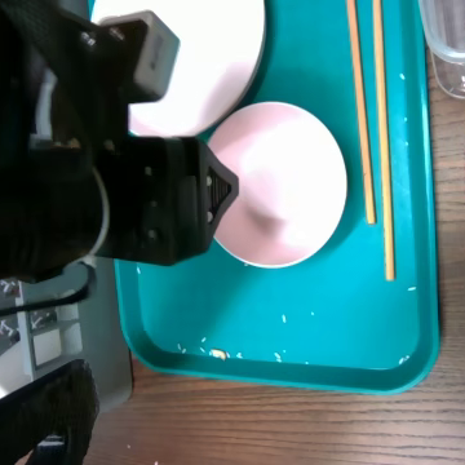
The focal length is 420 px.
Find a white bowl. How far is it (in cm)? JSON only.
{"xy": [274, 144], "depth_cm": 34.0}
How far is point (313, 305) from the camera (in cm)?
35.0
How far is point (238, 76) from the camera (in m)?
0.346
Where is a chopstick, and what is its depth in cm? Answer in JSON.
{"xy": [354, 49], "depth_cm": 31.5}
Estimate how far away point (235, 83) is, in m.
0.347
